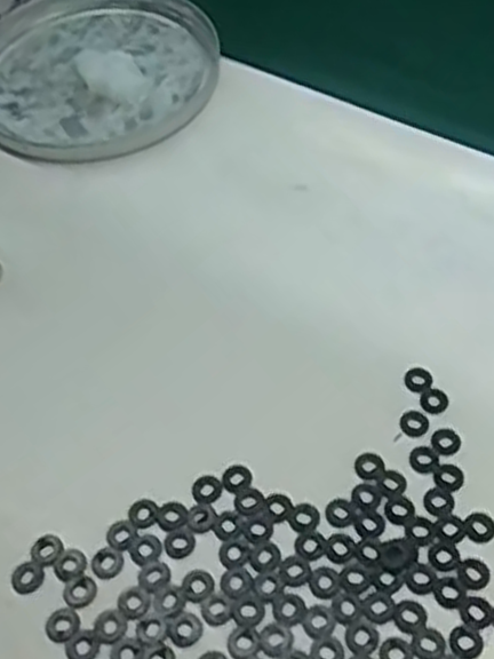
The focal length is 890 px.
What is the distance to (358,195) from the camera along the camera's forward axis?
0.40 meters

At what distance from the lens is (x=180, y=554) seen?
308mm

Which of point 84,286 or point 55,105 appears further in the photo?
point 55,105

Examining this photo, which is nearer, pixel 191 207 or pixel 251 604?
pixel 251 604

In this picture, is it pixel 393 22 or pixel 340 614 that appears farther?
pixel 393 22

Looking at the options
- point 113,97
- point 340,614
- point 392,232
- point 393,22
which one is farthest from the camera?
point 393,22

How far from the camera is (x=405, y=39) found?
1.01 m

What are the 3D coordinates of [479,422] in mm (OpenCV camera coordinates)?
(87, 35, 329)

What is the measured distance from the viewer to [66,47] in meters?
0.48

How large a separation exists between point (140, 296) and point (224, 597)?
143 millimetres

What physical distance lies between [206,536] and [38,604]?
5.9 cm

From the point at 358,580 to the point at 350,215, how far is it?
0.549 feet

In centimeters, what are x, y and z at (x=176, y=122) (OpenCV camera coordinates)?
(-3.5, -10.2, 43.8)

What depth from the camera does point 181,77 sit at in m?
0.46

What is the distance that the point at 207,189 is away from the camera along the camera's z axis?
1.340ft

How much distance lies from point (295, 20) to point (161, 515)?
2.526ft

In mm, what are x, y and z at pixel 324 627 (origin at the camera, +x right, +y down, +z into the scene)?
(25, 95, 288)

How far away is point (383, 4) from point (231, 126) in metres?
0.64

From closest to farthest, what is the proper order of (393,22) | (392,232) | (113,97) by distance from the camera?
(392,232)
(113,97)
(393,22)

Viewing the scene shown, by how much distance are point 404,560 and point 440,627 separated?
24mm

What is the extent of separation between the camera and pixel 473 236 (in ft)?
1.26

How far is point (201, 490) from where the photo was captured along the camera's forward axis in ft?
1.05

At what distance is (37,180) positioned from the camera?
1.390 feet
